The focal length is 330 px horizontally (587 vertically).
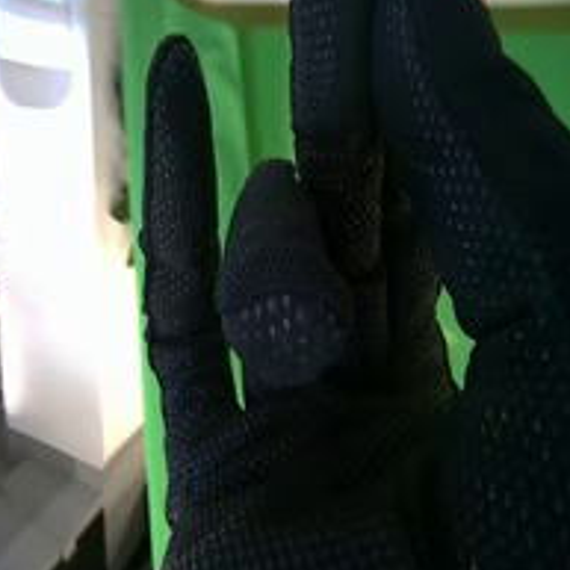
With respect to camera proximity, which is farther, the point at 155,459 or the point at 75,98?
the point at 75,98

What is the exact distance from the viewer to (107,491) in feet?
10.189

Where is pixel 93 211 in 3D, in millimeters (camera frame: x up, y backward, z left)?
(340, -2747, 1562)

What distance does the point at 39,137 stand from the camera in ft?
9.078

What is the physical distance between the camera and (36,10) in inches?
92.58

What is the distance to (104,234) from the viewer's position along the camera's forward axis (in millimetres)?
2833

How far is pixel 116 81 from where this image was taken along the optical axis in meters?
2.777

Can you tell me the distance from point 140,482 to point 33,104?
7.094 feet

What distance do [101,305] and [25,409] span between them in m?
1.072

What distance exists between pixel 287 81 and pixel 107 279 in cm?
267.6

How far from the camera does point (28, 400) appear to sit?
3158 mm

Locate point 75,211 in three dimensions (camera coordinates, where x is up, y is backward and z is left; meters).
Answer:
(0.344, -2.782, 1.727)

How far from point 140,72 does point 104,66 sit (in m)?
2.320

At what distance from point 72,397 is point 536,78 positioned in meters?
3.488

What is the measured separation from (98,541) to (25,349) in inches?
46.77

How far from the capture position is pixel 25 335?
120.95 inches

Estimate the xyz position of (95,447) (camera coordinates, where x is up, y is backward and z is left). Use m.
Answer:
(-0.815, -3.039, 1.685)

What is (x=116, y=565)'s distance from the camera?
325.8 cm

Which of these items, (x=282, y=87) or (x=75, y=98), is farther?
(x=75, y=98)

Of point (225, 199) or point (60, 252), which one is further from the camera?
point (60, 252)

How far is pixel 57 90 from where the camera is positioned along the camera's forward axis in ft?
8.347
